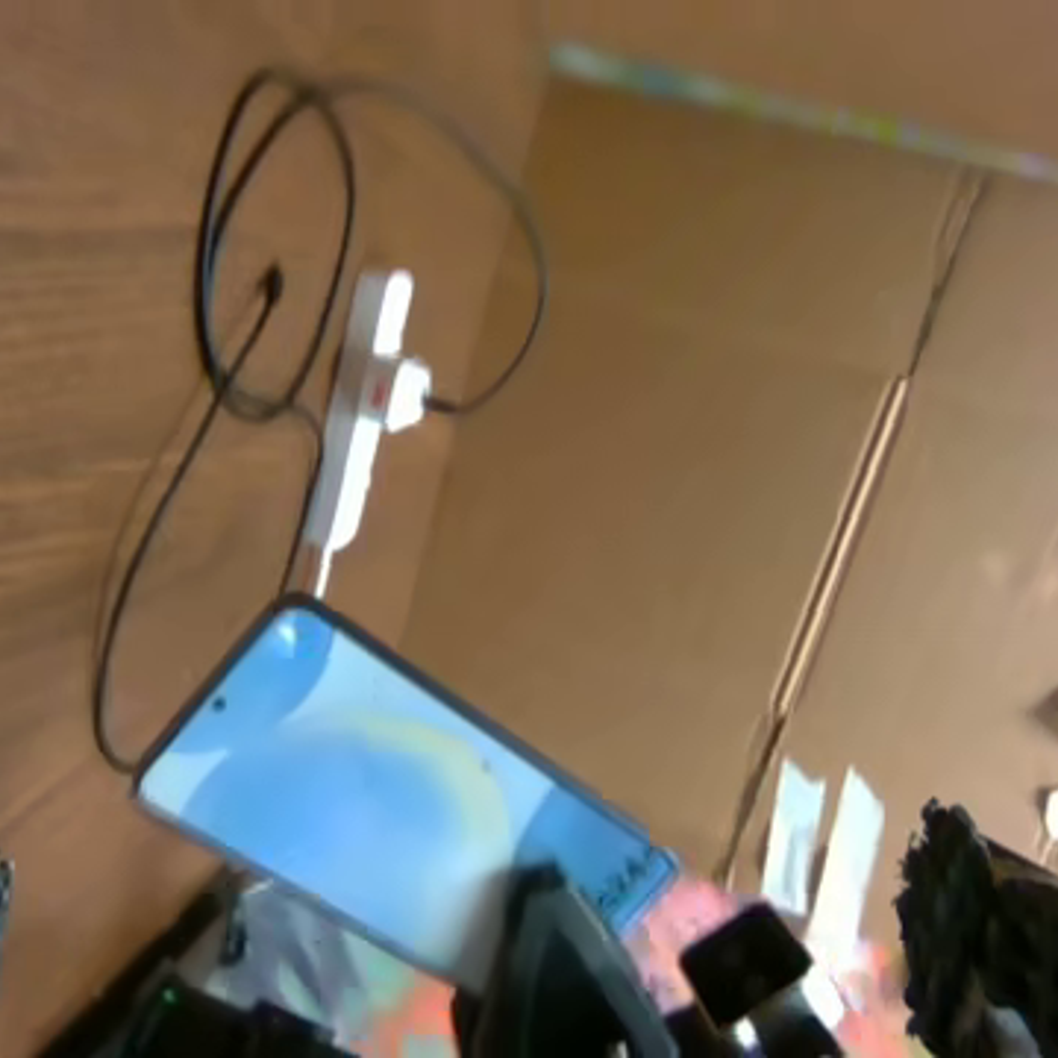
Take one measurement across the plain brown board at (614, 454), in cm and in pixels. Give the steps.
True size ≈ 40.6 cm
Edge pixels: (477, 414), (832, 520)
Size in the image = sqrt((832 - 477)^2 + (520 - 414)^2) = 370 px
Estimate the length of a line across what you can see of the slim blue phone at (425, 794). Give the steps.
True size ≈ 7.4 cm
Edge pixels: (343, 918), (478, 715)
Size in the image = sqrt((478 - 343)^2 + (918 - 715)^2) = 244 px
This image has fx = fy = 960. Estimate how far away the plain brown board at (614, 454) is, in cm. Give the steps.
Distance from the camera = focal length * true size / size in the image = 960 * 40.6 / 370 = 105.3 cm
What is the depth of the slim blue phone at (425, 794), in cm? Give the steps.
Distance from the camera = focal length * true size / size in the image = 960 * 7.4 / 244 = 29.1 cm
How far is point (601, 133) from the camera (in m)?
1.014
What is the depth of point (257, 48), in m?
0.460
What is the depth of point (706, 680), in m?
1.094
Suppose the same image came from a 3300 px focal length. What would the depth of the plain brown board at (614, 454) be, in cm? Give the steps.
Distance from the camera = focal length * true size / size in the image = 3300 * 40.6 / 370 = 362.1 cm
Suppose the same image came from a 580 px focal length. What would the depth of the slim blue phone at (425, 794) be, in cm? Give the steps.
Distance from the camera = focal length * true size / size in the image = 580 * 7.4 / 244 = 17.6 cm
